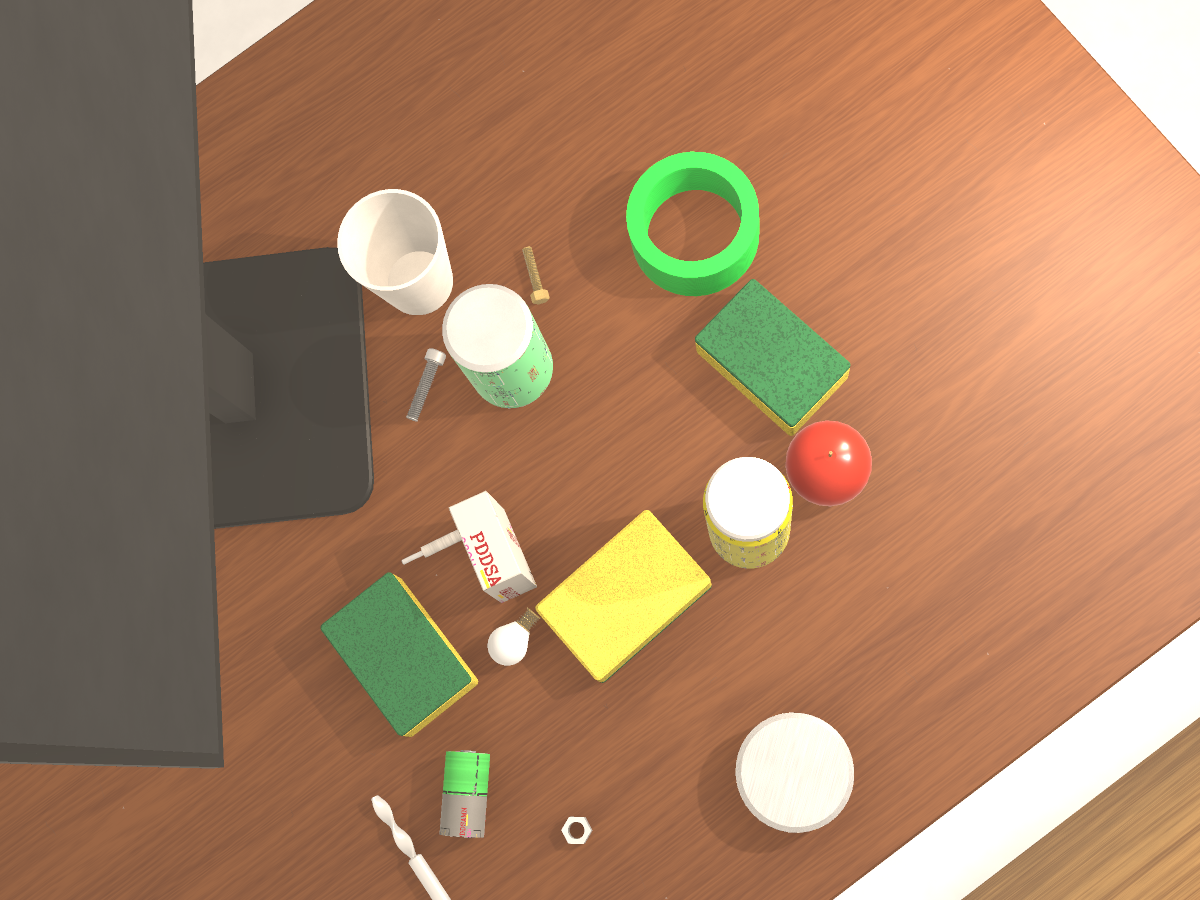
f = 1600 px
- the nut at pixel [568, 834] camera range (feet): 3.9
- lens-to-sponge at pixel [399, 655] distance (feet): 3.9
- direct distance the nut at pixel [568, 834]–the sponge at pixel [399, 655] (feet): 0.6
- line length the bolt at pixel [425, 382] to the surface at [597, 679] (feet): 0.9
